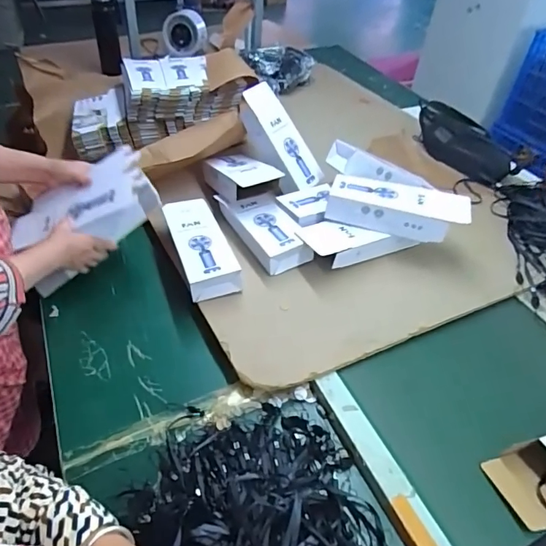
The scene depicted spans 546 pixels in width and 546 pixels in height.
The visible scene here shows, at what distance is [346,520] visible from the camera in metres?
0.59

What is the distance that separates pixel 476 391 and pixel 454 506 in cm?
19.4

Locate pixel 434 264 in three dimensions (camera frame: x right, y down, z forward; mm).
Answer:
(311, -17, 944)

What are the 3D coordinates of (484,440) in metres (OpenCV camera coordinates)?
(0.314, 0.253, 0.720)

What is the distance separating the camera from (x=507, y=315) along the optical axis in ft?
2.85

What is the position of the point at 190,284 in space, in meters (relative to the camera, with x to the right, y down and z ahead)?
(-0.150, 0.021, 0.803)

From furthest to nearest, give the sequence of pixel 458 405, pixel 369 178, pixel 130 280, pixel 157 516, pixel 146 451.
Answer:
1. pixel 369 178
2. pixel 130 280
3. pixel 458 405
4. pixel 146 451
5. pixel 157 516

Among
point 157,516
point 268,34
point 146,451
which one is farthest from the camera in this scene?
point 268,34

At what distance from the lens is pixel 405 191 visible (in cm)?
93.9

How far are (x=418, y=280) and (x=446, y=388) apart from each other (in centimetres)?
22.0

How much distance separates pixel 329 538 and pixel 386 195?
0.62m

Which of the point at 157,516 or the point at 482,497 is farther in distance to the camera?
the point at 482,497

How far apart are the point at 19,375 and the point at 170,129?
72.3 cm

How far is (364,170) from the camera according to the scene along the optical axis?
986 millimetres

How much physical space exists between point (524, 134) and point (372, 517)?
2.08 m

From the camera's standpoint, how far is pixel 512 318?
0.87m

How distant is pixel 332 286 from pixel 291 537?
47.9cm

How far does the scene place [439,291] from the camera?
88.6 centimetres

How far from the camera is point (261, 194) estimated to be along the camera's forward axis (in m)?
1.01

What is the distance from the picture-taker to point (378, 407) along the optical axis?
739 mm

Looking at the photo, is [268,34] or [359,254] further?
[268,34]

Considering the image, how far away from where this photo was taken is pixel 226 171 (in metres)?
1.01

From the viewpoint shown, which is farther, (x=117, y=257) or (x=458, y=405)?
(x=117, y=257)
